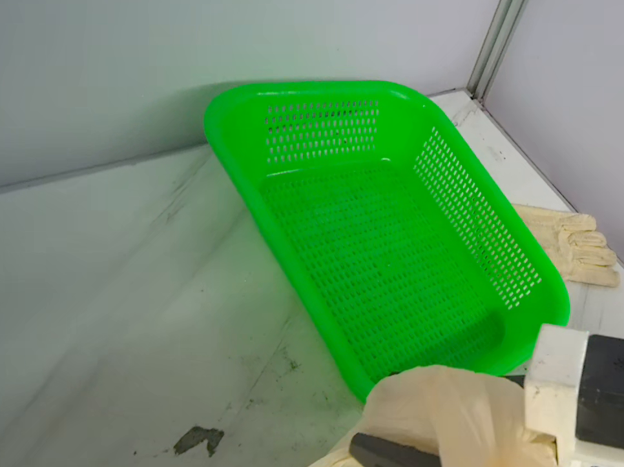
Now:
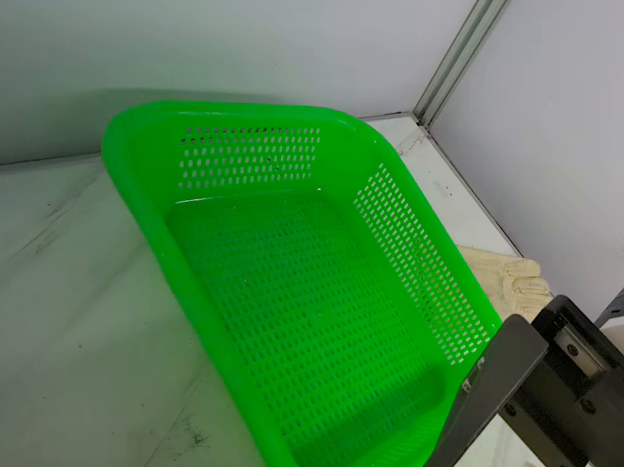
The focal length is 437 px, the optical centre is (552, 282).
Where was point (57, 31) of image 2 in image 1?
[165, 34]
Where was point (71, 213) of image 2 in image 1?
[190, 188]
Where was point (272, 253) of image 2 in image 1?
[346, 215]
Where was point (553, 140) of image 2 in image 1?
[599, 91]
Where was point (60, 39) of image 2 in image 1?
[168, 41]
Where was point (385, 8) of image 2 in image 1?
out of view
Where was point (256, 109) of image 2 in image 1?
[322, 86]
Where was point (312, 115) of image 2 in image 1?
[369, 88]
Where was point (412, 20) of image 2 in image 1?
out of view
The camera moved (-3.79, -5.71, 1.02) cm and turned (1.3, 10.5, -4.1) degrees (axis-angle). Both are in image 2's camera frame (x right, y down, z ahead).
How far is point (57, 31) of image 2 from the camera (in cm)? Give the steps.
Match in image 1: (165, 34)
Lens distortion: small, but non-square pixels can throw off triangulation
Depth by eye ~ 33.1 cm
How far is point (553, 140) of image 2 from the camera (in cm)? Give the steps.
Match in image 1: (599, 91)
Lens distortion: small, but non-square pixels can throw off triangulation
Depth by eye ~ 72.4 cm
